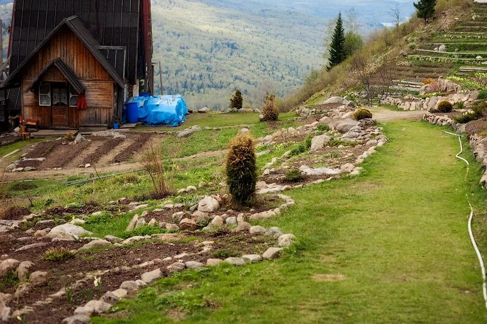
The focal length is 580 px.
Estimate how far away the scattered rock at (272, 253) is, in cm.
970.3
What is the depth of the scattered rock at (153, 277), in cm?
883.6
